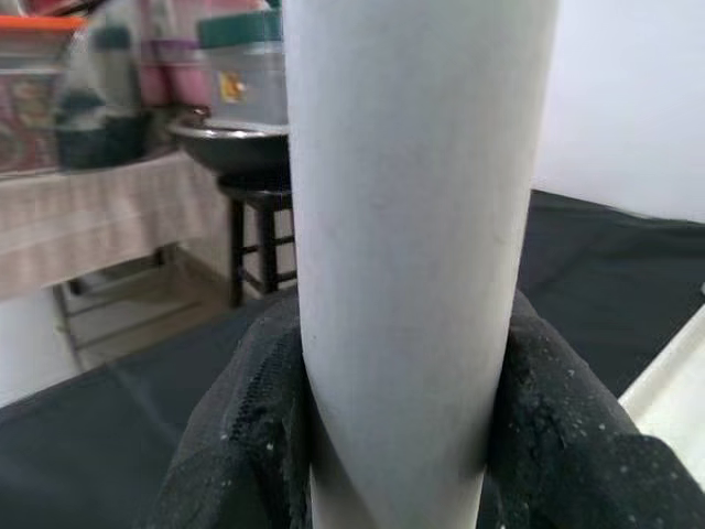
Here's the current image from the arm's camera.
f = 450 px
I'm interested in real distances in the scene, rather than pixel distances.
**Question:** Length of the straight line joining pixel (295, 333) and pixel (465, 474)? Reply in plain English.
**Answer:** About 35 millimetres apart.

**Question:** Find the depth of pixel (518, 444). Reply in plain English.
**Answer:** The camera is 65 millimetres from pixel (518, 444).

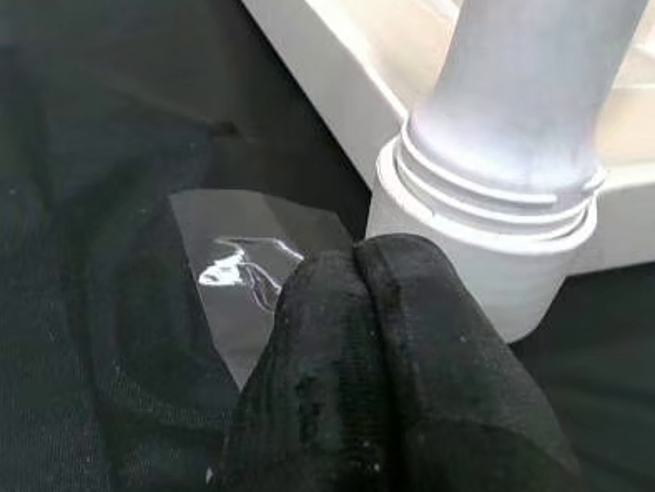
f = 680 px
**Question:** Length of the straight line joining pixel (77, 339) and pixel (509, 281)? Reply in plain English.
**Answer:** About 96 millimetres apart.

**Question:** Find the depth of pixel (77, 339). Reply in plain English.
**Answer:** The camera is 152 millimetres from pixel (77, 339).

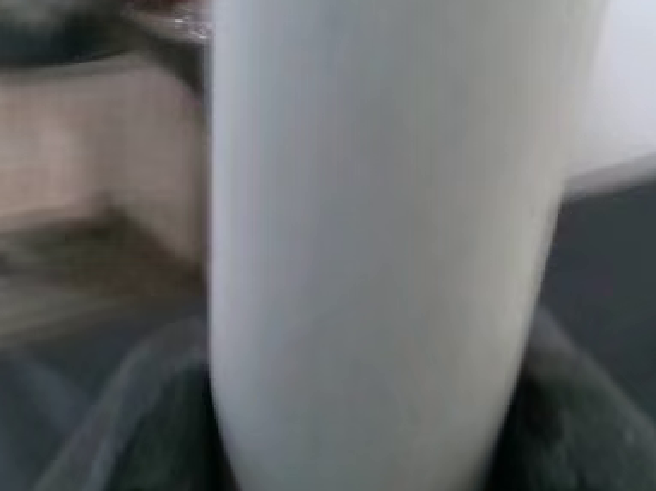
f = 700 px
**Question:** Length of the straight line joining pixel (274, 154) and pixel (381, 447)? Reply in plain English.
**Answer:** About 30 millimetres apart.

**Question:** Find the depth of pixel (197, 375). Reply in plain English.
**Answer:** The camera is 75 millimetres from pixel (197, 375).

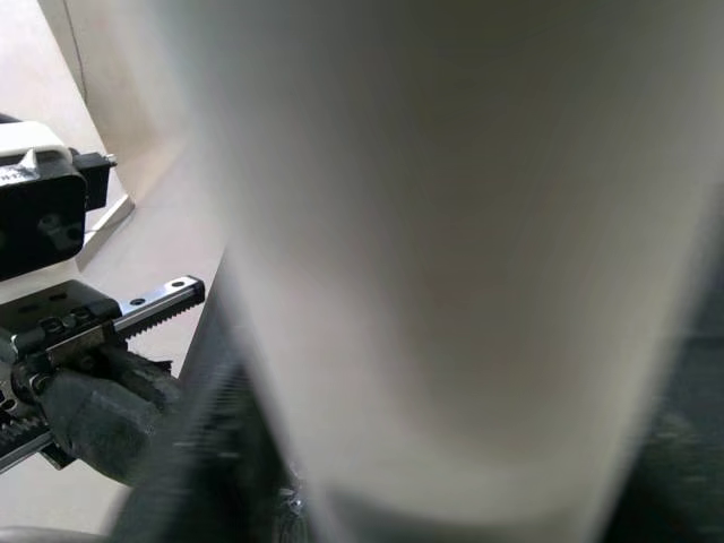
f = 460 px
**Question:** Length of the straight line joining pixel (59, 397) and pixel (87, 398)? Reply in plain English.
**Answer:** About 11 millimetres apart.

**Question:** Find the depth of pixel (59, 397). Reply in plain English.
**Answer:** The camera is 153 millimetres from pixel (59, 397).

